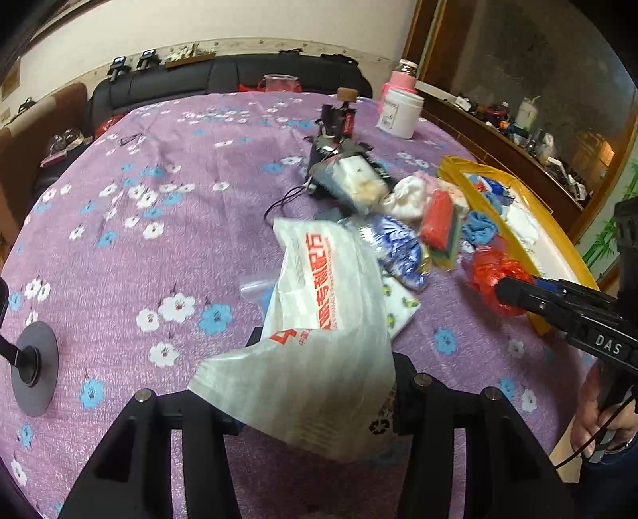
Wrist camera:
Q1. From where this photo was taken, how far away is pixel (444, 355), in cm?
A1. 15.9 centimeters.

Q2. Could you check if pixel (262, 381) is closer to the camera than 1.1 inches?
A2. No.

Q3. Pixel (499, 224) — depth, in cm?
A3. 24.7 centimeters.

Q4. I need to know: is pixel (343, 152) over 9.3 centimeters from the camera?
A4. Yes.

